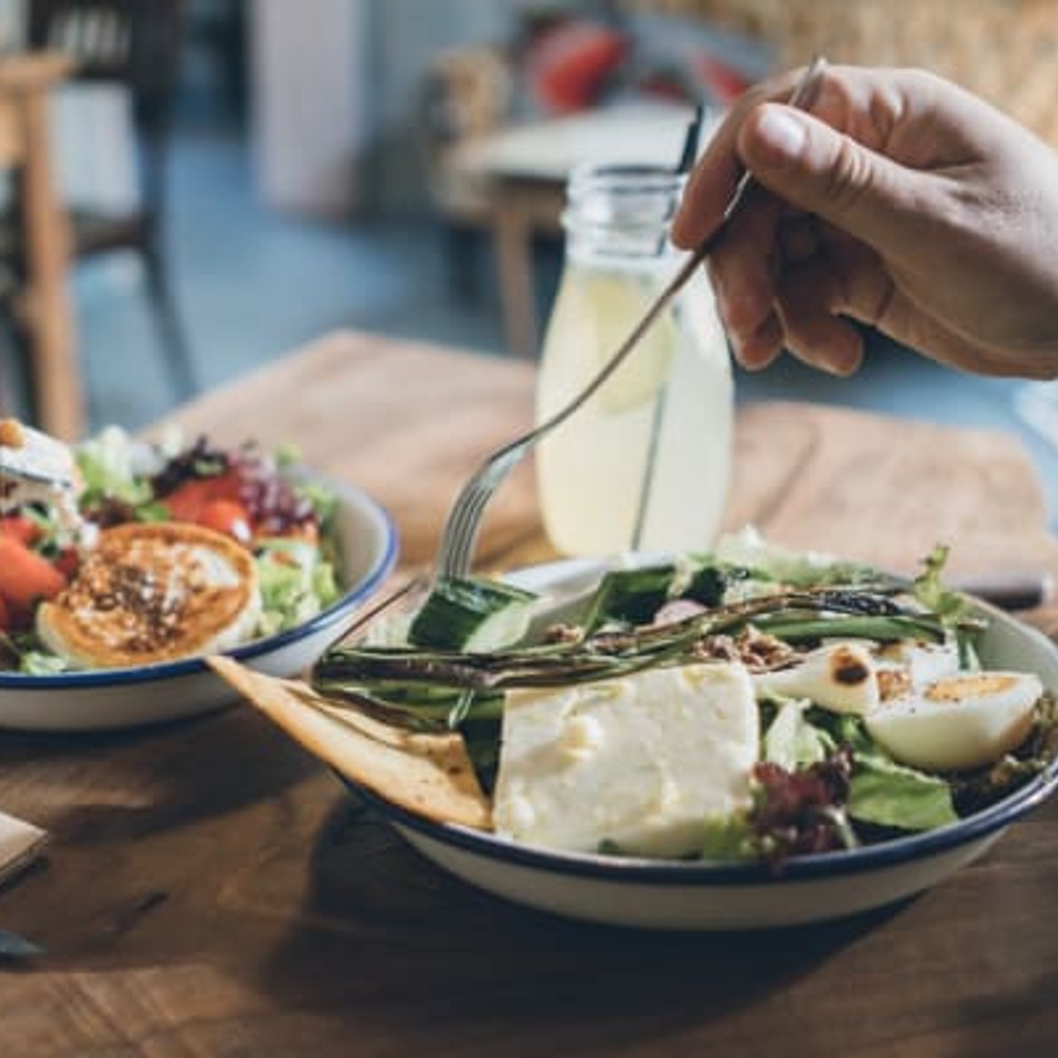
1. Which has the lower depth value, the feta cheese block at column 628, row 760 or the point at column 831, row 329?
the feta cheese block at column 628, row 760
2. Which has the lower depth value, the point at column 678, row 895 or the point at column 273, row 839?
the point at column 678, row 895
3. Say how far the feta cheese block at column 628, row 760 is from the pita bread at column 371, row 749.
About 77 millimeters apart.
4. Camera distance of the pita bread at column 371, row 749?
I'd estimate 598 millimeters.
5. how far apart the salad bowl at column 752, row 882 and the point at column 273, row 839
163 millimeters
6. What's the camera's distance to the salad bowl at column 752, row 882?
Close to 543 millimeters.
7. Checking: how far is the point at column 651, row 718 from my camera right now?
579 millimeters or so.
